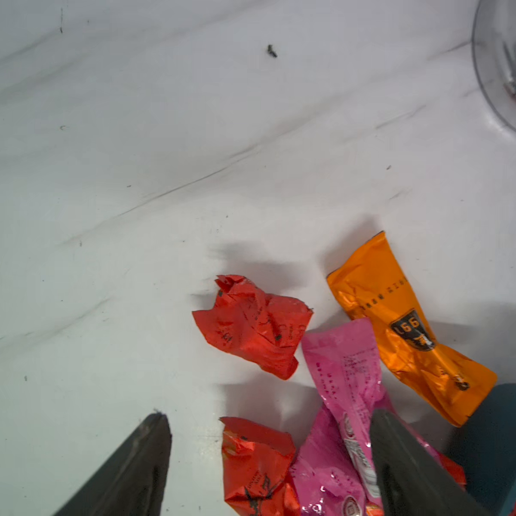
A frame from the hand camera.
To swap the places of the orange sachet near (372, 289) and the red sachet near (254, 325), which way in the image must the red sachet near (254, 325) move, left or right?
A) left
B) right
B
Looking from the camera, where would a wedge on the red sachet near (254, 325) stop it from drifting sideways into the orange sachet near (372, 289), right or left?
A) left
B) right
B
